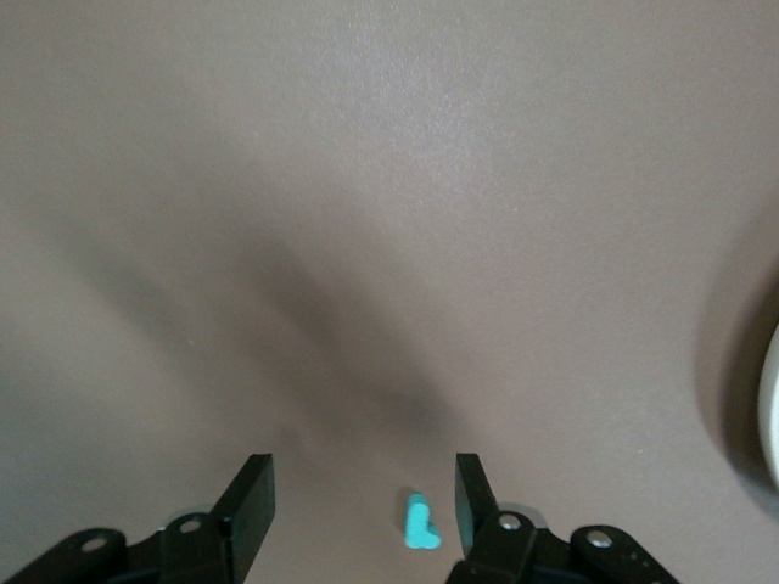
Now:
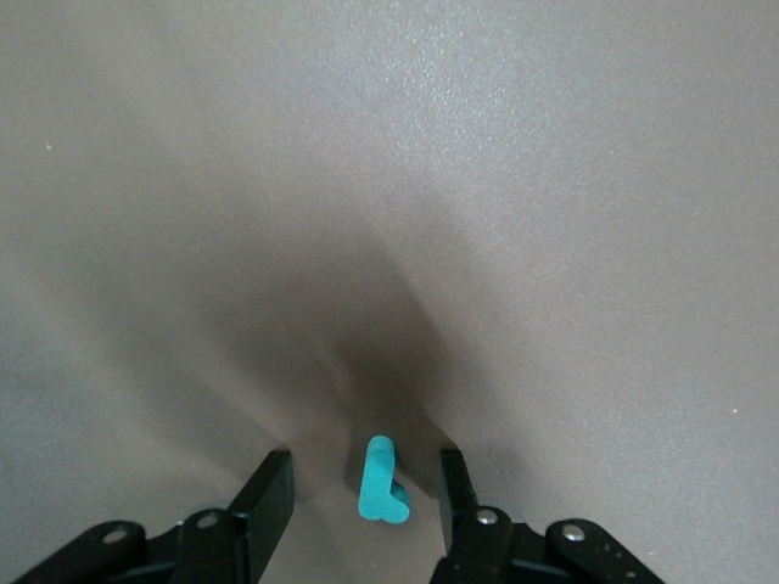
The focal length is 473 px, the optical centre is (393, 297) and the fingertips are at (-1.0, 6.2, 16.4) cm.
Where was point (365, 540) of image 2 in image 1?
[411, 561]
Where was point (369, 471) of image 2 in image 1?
[410, 518]
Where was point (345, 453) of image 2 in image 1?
[392, 506]
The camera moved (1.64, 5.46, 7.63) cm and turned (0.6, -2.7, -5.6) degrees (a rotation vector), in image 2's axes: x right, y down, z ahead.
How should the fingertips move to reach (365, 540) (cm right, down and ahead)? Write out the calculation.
Same point in image 1: (411, 561)
Lens distortion: small
Without the rotation = (411, 561) rotated by (-0.6, 2.7, 5.6) degrees = (407, 570)
Parallax in x = 407 - 365 = 42 px
Pixels from centre = 407 - 393 = 14 px
Depth = (focal length × move right - pixels from centre × move ahead) / parallax = (473 × 1.64 - 14 × 7.63) / 42 = (775.72 - 106.82) / 42 = 668.9 / 42 = 15.9 cm
Right of the camera = (x - centre x) × depth / focal length = (365 - 393) × 15.9 / 473 = -0.9 cm
Down from the camera = (y - centre y) × depth / focal length = (540 - 297) × 15.9 / 473 = 8.2 cm
From the fingertips = (right, down, depth) - fingertips = (-0.9, 8.2, 15.9) - (-1.0, 6.2, 16.4) = (0.1, 2.0, -0.5) cm
Is that point where the fingertips would close? no
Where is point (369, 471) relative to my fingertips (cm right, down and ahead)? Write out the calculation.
Same point in image 1: (410, 518)
Lens distortion: small
Without the rotation = (410, 518) rotated by (-0.6, 2.7, 5.6) degrees = (410, 526)
Parallax in y = 526 - 471 = 55 px
Pixels from centre = 526 - 297 = 229 px
Depth = (focal length × move down - pixels from centre × move ahead) / parallax = (473 × 5.46 - 229 × 7.63) / 55 = (2582.58 - 1747.27) / 55 = 835.31 / 55 = 15.2 cm
Right of the camera = (x - centre x) × depth / focal length = (369 - 393) × 15.2 / 473 = -0.8 cm
Down from the camera = (y - centre y) × depth / focal length = (471 - 297) × 15.2 / 473 = 5.6 cm
From the fingertips = (right, down, depth) - fingertips = (-0.8, 5.6, 15.2) - (-1.0, 6.2, 16.4) = (0.2, -0.6, -1.2) cm
Is that point where the fingertips would close? yes
